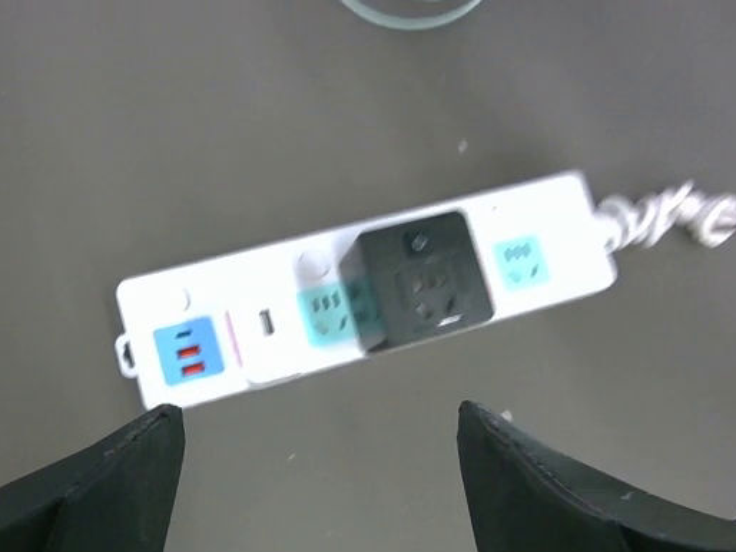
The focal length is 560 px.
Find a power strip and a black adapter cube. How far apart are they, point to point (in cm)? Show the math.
Power strip: pixel (224, 326), depth ≈ 32.1 cm
Black adapter cube: pixel (424, 271), depth ≈ 27.6 cm
Gap across the image ≈ 10.9 cm
Depth gap = 32.1 - 27.6 = 4.5 cm
Straight-line distance = sqrt(gap across the image^2 + depth gap^2) = sqrt(10.9^2 + 4.5^2) = 11.8 cm
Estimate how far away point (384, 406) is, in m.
0.355
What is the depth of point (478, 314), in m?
0.278
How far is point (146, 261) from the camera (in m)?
0.350
